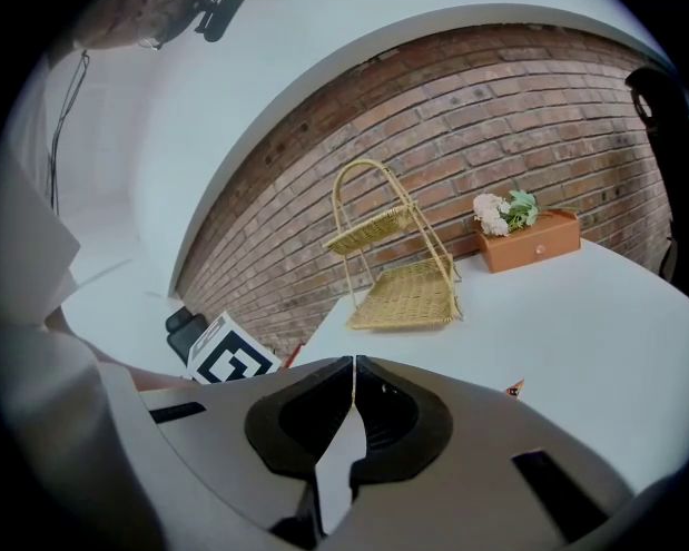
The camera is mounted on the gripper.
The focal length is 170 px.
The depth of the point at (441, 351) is 23.5 centimetres.
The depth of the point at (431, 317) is 28.1 centimetres.
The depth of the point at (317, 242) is 63.0 centimetres.
